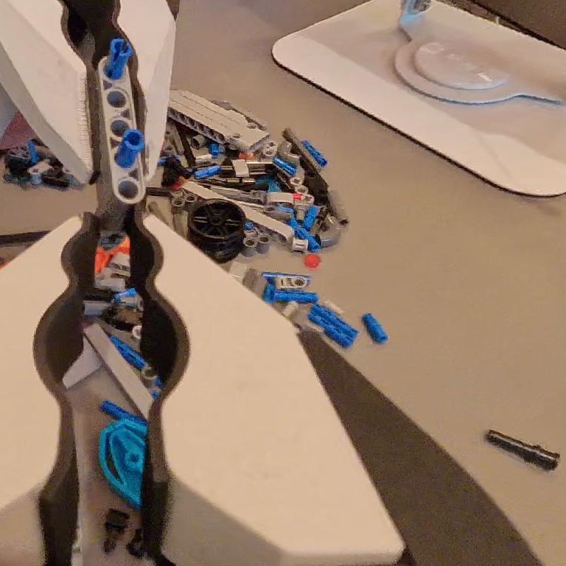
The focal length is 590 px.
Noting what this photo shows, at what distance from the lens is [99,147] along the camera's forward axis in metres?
0.139

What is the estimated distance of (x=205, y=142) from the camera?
380mm

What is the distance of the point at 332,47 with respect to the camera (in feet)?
1.563

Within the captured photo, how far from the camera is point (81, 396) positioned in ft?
0.826

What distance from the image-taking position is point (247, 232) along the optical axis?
1.074 feet

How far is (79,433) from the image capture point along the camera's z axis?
0.240m

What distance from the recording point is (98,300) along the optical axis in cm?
27.8

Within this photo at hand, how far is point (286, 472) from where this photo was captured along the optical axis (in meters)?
0.075
